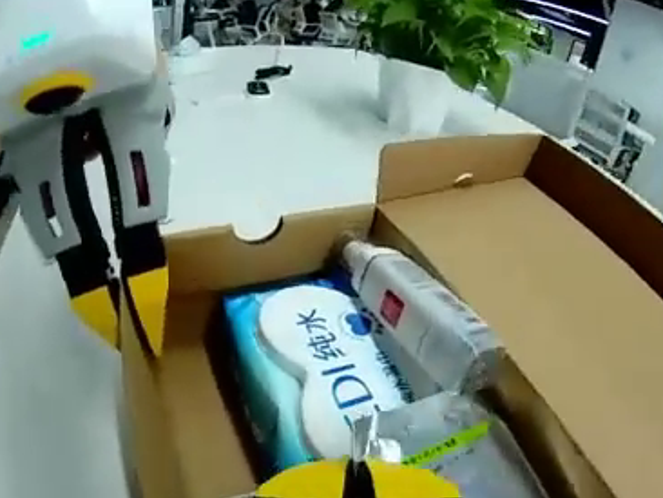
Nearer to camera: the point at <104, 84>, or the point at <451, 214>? the point at <104, 84>
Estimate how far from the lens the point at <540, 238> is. ~22.2 centimetres
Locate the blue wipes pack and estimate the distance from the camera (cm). <323, 363>, 17.3 centimetres
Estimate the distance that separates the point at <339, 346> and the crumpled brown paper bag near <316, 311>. crumpled brown paper bag not found
